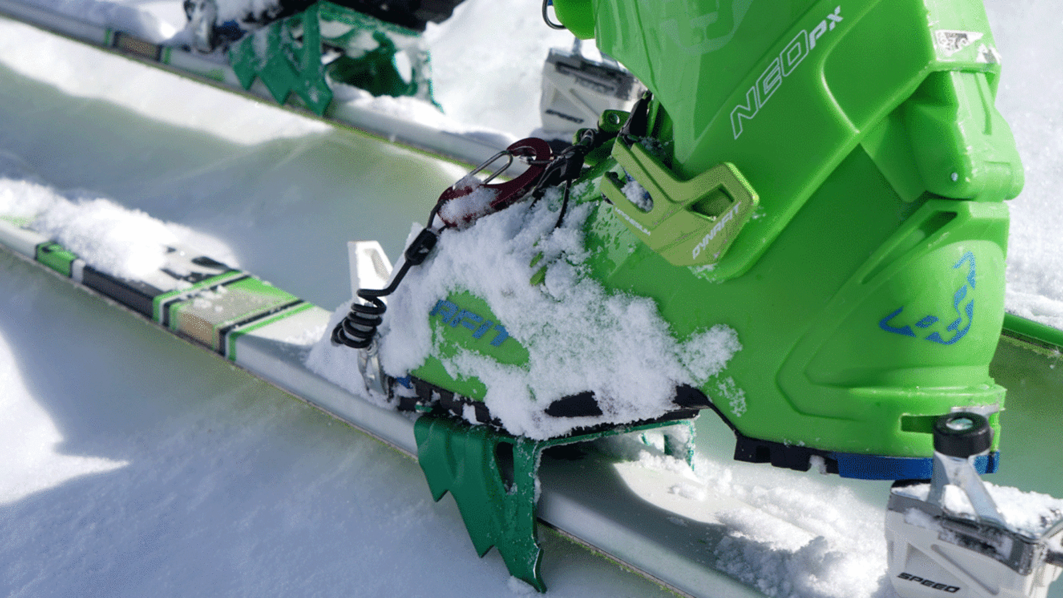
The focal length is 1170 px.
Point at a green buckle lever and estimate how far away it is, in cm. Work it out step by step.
Pixel: (679, 205)
Edges: (603, 179), (741, 229)
Apparent size = sqrt((741 - 603)^2 + (229 - 179)^2) = 147 px
Real size: about 6.5 cm
Distance = focal length * real size / apparent size = 1170 * 6.5 / 147 = 51.7 cm
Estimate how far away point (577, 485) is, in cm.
64.4
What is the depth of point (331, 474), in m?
0.731
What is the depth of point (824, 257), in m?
0.493
